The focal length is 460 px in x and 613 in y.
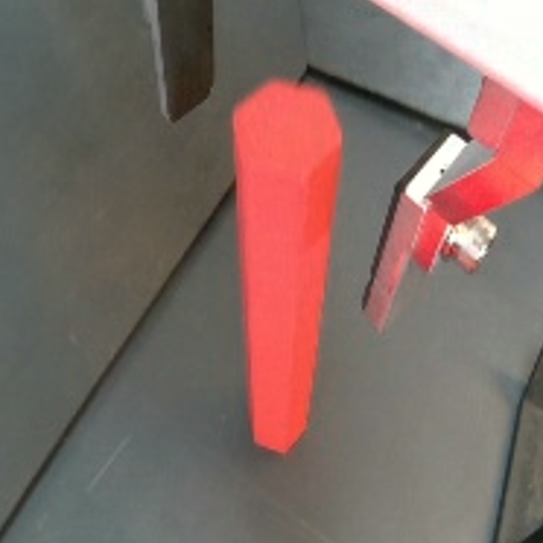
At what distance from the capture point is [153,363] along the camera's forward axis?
0.266m

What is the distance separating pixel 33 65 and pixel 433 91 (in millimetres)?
277

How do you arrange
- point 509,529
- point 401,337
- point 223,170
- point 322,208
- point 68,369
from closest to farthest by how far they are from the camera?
point 322,208 → point 509,529 → point 68,369 → point 401,337 → point 223,170

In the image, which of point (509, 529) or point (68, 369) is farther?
point (68, 369)

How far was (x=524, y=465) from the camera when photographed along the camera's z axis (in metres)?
0.234

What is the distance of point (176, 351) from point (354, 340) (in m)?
0.106

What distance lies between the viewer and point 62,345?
23.8 centimetres

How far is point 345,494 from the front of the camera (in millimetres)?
233

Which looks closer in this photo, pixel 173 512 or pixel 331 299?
pixel 173 512

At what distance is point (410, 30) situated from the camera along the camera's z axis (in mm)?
357

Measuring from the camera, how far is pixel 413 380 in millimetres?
262

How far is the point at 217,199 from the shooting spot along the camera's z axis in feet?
1.024

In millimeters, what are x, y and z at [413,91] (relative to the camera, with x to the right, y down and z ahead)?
(109, -104, 359)

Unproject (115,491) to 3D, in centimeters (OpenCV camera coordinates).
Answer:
(-8.1, 8.6, 23.1)

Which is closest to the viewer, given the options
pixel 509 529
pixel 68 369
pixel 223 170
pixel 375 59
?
pixel 509 529

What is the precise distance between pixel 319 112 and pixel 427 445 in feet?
0.544

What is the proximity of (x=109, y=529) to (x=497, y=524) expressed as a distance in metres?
0.190

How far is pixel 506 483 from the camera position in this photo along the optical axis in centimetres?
23.1

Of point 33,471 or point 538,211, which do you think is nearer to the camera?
point 33,471

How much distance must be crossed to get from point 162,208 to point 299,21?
7.24 inches

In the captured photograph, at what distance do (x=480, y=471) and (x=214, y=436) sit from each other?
13.8 centimetres

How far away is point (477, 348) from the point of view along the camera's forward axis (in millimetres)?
272

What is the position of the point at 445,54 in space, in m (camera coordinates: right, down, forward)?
(0.129, -0.122, 0.348)
